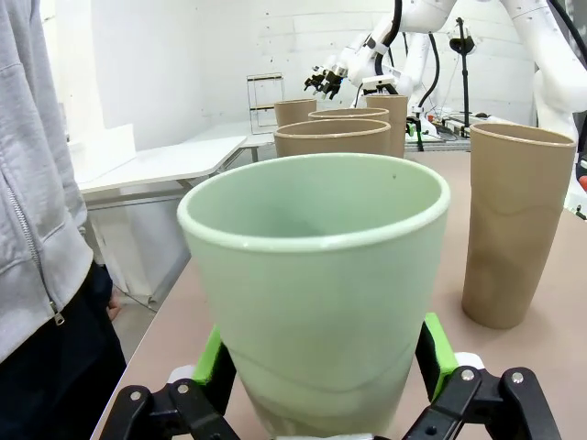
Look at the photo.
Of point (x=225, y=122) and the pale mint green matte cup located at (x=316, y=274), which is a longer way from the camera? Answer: Point (x=225, y=122) is more distant.
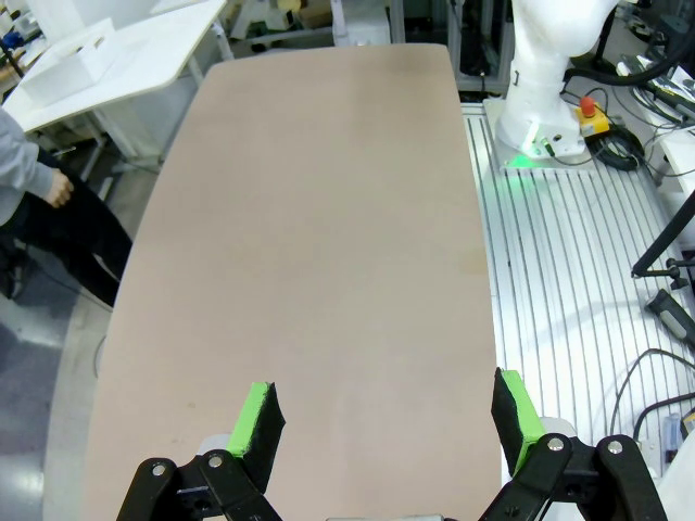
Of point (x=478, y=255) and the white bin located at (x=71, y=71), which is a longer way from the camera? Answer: The white bin located at (x=71, y=71) is more distant.
